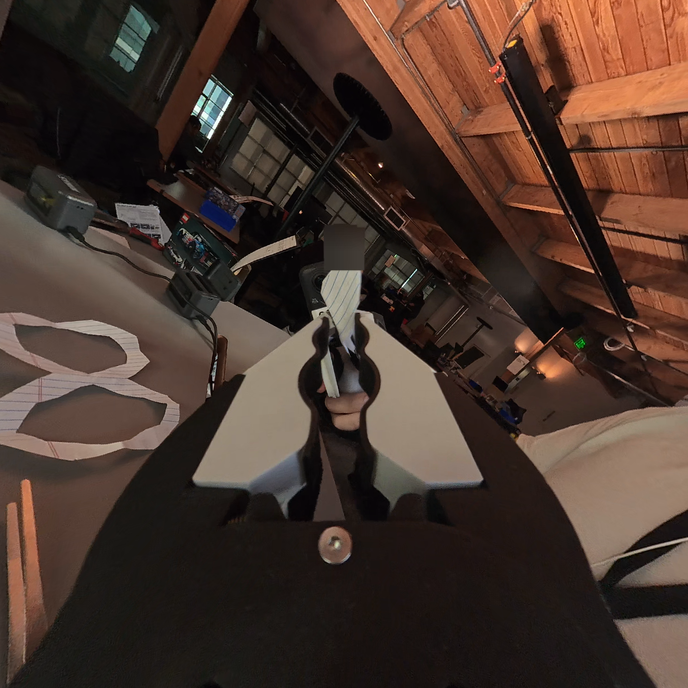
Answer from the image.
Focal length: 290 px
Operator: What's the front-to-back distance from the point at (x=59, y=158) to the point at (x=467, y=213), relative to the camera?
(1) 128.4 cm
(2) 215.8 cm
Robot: 2
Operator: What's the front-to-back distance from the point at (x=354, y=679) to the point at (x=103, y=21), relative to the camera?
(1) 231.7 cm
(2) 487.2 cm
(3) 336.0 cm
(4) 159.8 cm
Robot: 3
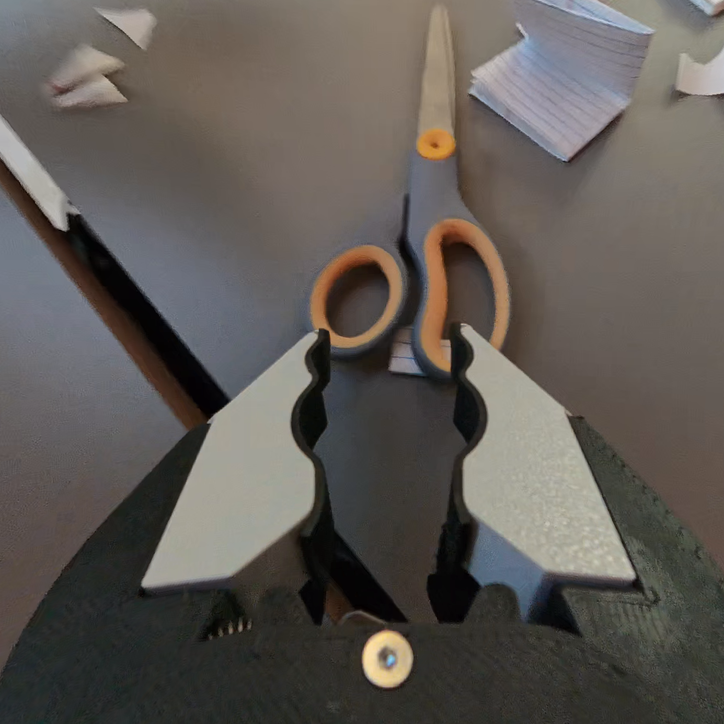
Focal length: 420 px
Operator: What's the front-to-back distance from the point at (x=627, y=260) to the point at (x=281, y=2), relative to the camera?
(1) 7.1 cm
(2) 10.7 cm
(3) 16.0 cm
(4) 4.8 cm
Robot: 1
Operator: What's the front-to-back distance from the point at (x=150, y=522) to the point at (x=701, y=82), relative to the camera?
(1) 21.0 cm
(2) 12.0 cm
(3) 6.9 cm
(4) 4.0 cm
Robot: 2
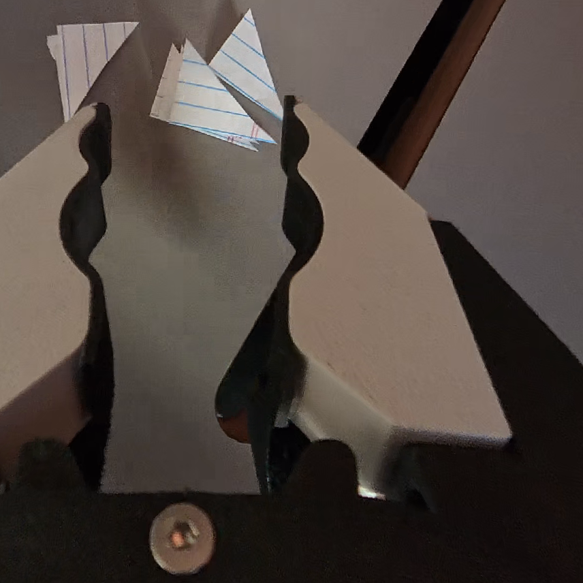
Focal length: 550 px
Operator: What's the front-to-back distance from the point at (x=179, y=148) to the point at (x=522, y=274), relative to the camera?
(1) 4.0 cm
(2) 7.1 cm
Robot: 1
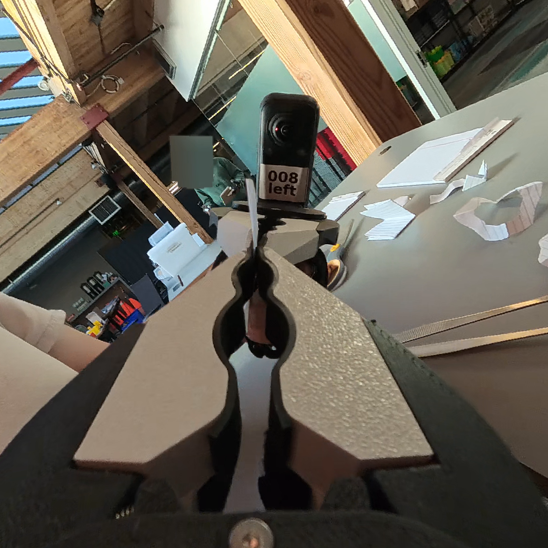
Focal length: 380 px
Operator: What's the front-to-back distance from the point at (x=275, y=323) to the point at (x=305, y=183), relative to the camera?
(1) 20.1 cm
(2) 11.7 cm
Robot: 1
